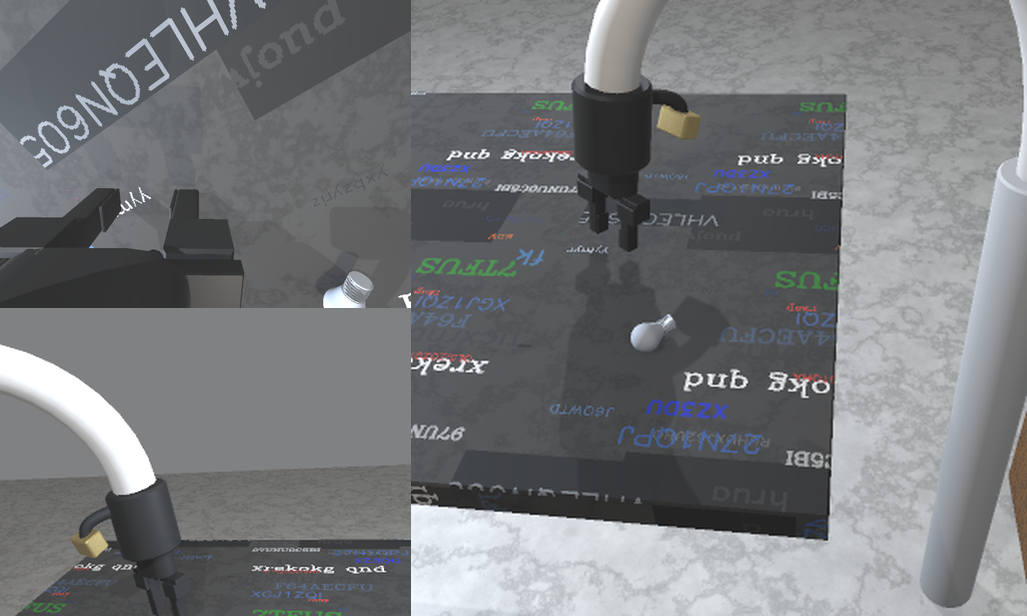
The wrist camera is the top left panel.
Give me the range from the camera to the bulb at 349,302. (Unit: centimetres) Looks like 13.4 cm.
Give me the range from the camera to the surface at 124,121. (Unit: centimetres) Looks like 11.6 cm.
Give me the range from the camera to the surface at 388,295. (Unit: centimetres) Looks like 15.6 cm.
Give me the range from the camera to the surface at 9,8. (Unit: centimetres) Looks like 9.8 cm.
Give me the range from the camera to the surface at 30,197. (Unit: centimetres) Looks like 13.9 cm.
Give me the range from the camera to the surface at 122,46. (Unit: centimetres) Looks like 10.2 cm.
